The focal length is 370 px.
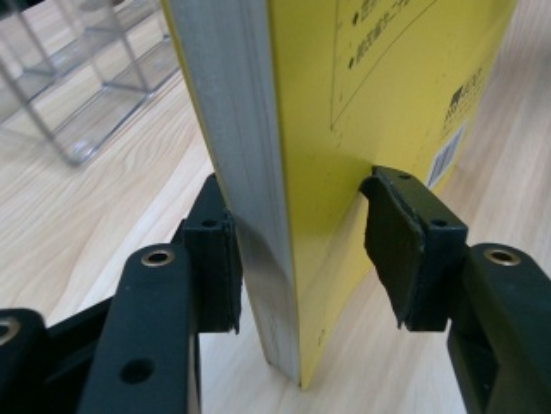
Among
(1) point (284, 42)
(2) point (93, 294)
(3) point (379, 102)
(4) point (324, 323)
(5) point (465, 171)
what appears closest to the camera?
(1) point (284, 42)

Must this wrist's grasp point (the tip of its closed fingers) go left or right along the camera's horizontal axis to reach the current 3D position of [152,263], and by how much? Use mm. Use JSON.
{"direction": "left", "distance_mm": 37}

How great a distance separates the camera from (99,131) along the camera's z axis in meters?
0.26

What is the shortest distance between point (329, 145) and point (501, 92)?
23.0 centimetres

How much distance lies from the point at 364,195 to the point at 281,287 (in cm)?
3.4

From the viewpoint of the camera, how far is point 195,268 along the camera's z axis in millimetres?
81

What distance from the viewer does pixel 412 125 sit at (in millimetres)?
108

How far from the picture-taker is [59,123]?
0.28 metres

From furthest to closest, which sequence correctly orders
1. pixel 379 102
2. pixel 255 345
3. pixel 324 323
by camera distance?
pixel 255 345 > pixel 324 323 > pixel 379 102

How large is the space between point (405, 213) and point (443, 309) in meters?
0.02

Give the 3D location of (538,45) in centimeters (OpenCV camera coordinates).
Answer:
(19.7, -12.1, 27.3)

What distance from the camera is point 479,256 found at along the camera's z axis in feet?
0.23

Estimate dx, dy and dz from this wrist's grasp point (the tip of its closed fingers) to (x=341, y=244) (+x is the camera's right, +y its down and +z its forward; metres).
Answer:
(0.005, 0.004, -0.010)

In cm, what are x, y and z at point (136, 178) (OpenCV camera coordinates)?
(-8.4, -1.7, 22.8)

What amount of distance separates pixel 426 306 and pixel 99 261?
16.6 centimetres

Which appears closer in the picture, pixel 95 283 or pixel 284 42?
pixel 284 42

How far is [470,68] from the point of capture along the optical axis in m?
0.15

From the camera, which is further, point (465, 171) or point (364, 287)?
point (465, 171)

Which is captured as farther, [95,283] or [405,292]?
[95,283]

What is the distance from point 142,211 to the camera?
21.0 cm

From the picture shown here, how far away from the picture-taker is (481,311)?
0.06m

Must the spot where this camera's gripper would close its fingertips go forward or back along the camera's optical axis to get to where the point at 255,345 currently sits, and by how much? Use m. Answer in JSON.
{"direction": "forward", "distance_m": 0.043}

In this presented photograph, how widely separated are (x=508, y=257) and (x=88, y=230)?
0.20m

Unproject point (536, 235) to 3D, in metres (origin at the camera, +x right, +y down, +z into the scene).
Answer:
(0.122, 0.013, 0.171)

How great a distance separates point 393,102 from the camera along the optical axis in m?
0.09

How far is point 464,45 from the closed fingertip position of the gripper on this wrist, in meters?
0.08

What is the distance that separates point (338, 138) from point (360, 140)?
0.01 metres
